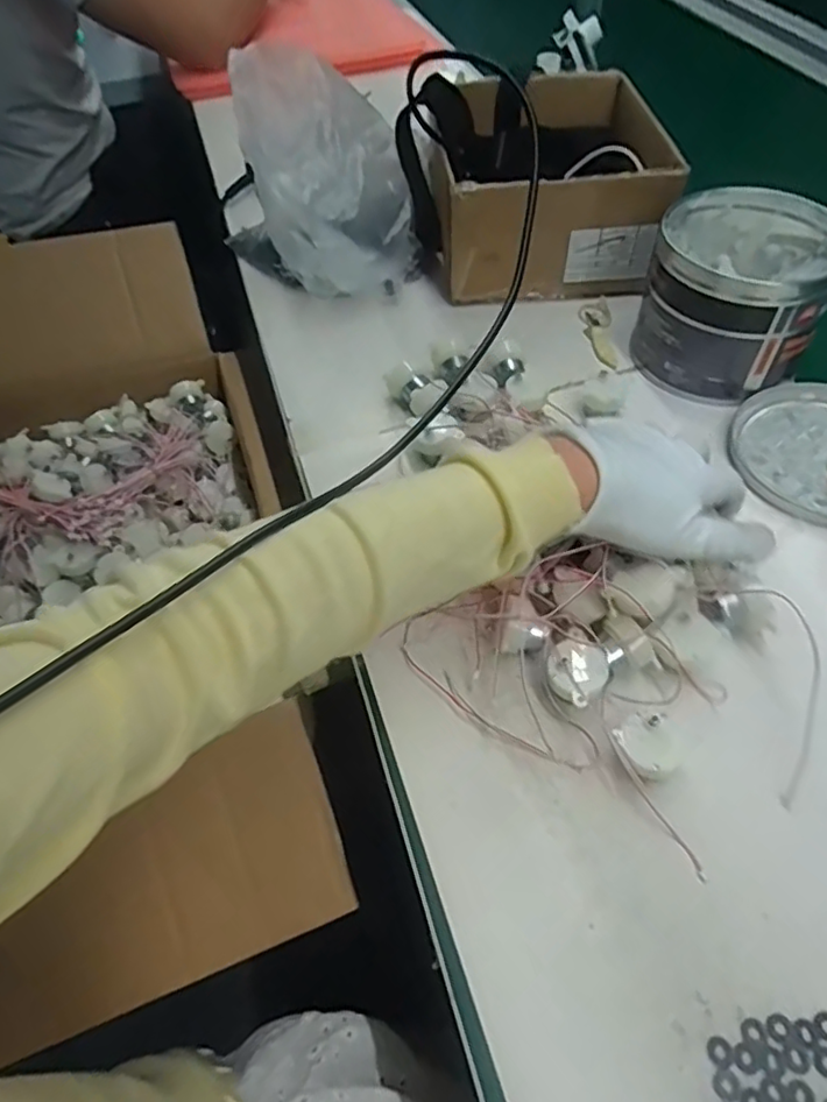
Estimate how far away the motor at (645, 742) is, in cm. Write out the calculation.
Opposite edges: (611, 742), (680, 742)
Physical span ≈ 3.5 cm
Span in the image = 680 - 611 = 69 px
Focal length ≈ 670 px
Depth = focal length · physical span / span in the image = 670 · 3.5 / 69 = 34.0 cm
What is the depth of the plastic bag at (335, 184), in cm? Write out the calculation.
Opposite edges: (312, 52), (314, 295)
Physical span ≈ 21.4 cm
Span in the image = √((314 - 312)² + (295 - 52)²) = 243 px
Depth = focal length · physical span / span in the image = 670 · 21.4 / 243 = 59.0 cm
